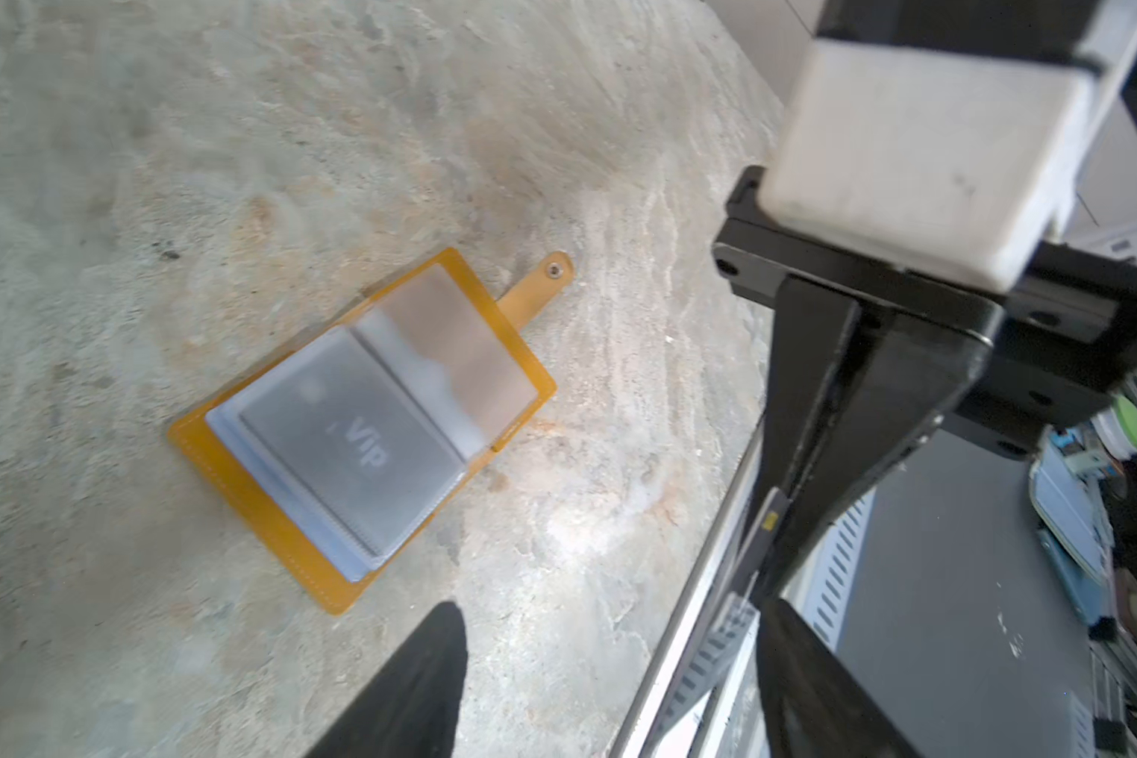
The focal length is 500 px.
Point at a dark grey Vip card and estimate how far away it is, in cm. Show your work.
Pixel: (333, 417)
Edge pixels: (283, 363), (425, 516)
Apparent size = sqrt((425 - 283)^2 + (516 - 363)^2) = 209 px
Physical size ≈ 9.5 cm
Distance = focal length * physical size / apparent size = 500 * 9.5 / 209 = 22.7 cm
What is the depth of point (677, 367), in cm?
38.6
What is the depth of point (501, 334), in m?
0.304
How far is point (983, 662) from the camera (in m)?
0.469
